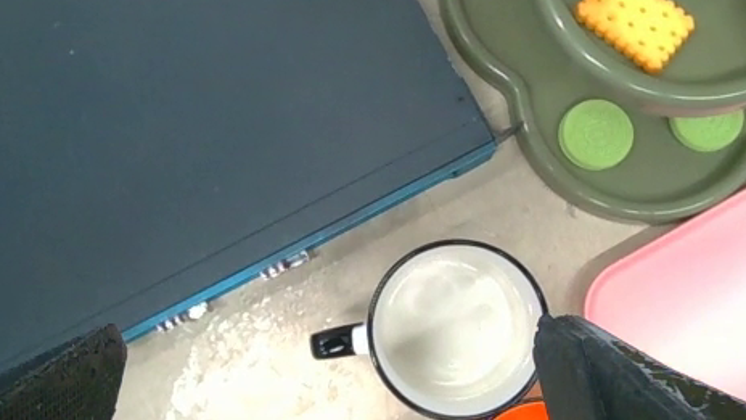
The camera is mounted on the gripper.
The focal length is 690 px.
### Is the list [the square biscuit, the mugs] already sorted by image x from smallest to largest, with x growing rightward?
no

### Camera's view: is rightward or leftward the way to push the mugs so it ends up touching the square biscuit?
rightward

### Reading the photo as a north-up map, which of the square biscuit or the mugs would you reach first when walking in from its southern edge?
the mugs

